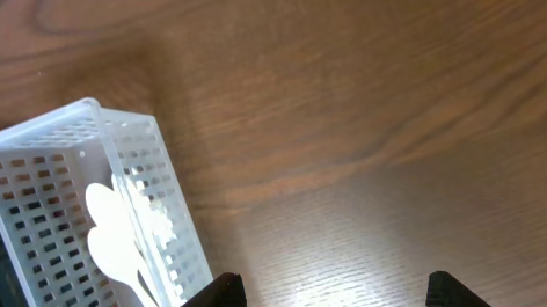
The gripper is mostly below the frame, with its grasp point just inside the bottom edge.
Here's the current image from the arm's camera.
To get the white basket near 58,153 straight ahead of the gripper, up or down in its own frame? down
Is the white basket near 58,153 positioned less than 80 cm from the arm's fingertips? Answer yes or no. yes
